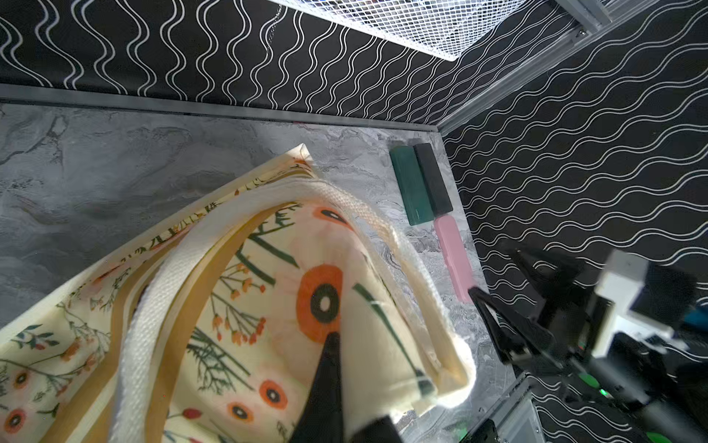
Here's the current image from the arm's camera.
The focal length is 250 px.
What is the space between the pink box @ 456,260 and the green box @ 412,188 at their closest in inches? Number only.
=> 1.0
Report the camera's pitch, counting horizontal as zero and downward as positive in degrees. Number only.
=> 54
